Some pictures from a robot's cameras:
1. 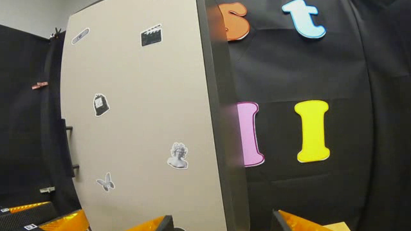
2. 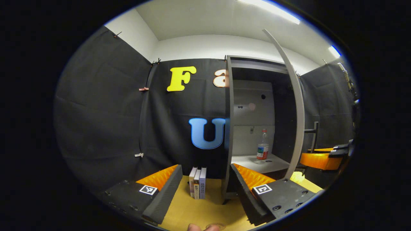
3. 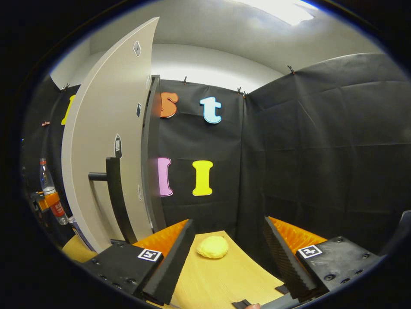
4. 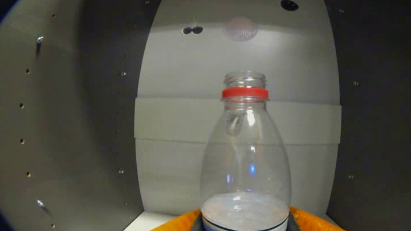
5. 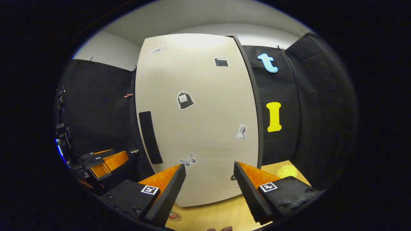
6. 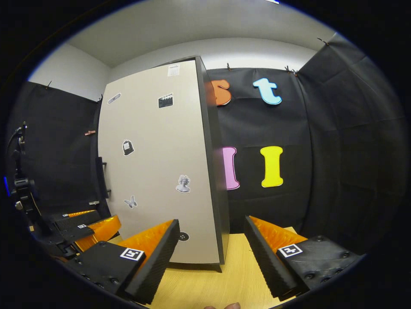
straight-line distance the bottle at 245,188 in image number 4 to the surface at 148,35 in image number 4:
360mm
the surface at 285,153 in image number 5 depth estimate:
543mm
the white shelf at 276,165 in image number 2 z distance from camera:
416mm
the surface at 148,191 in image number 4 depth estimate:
314mm
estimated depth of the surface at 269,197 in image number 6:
577mm
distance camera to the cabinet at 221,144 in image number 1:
296mm
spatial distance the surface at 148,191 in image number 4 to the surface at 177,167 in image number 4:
89mm
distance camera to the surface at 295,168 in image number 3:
454mm
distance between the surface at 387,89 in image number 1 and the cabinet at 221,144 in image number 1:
544mm
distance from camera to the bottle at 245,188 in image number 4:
97mm
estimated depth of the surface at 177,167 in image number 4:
303mm
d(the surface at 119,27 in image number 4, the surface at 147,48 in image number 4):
97mm
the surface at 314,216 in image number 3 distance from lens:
335mm
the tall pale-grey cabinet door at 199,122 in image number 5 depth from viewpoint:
262mm
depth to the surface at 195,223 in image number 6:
295mm
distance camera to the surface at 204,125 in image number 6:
297mm
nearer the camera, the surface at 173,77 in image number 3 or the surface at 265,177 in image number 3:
the surface at 265,177 in image number 3
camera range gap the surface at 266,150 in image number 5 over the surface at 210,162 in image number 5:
304mm
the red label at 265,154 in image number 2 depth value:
486mm
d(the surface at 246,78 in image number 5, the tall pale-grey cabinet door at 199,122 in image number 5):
188mm
